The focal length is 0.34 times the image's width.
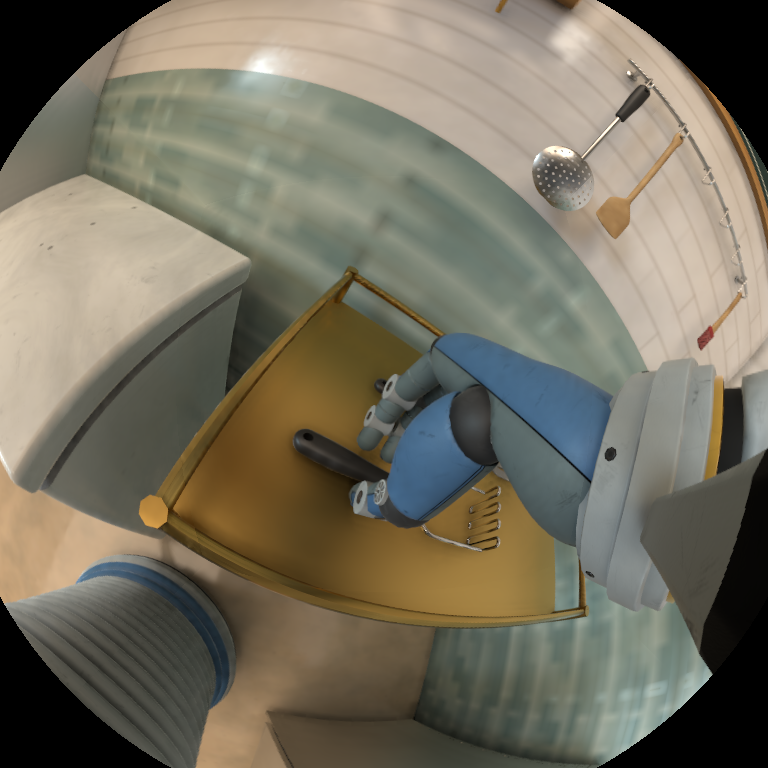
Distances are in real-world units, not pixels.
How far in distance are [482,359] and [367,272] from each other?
1.365ft

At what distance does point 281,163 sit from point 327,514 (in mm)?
575

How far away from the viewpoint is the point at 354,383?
0.364 meters

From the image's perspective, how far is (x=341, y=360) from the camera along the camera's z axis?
1.234 ft

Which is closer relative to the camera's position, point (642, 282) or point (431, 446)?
point (431, 446)

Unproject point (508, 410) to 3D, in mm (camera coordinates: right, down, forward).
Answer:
(47, 10, 93)

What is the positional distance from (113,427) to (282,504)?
290 millimetres

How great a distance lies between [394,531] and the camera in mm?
262

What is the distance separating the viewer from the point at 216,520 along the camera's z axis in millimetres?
176

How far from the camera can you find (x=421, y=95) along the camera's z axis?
0.781 feet

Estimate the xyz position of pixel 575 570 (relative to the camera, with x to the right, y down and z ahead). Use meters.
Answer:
(0.667, 0.650, 0.585)

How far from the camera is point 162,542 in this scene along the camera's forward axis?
0.592m

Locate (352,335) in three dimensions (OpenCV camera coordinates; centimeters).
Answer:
(-5.1, -7.9, 42.3)

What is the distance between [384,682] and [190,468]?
1.319m

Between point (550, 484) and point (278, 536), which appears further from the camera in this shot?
point (278, 536)

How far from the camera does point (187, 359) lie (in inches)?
15.15

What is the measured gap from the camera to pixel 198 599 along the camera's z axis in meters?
0.475

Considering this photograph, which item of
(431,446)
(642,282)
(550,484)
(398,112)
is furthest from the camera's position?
(642,282)

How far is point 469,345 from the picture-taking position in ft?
0.483

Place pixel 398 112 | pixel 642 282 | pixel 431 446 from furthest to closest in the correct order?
pixel 642 282, pixel 398 112, pixel 431 446

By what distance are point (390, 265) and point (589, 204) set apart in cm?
39.8

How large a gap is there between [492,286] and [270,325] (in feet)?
1.703

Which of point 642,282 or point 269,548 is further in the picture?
point 642,282
